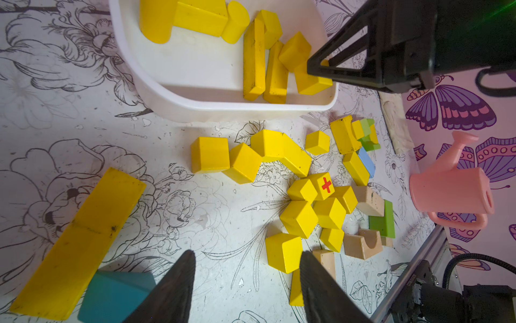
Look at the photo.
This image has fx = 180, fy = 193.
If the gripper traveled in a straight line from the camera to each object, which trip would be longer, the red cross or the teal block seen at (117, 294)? the red cross
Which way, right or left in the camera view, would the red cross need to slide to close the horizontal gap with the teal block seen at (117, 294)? left
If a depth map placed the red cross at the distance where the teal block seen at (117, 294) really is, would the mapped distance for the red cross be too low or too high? too low
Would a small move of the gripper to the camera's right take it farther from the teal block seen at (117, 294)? yes
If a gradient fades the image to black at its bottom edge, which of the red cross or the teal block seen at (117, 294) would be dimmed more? the teal block
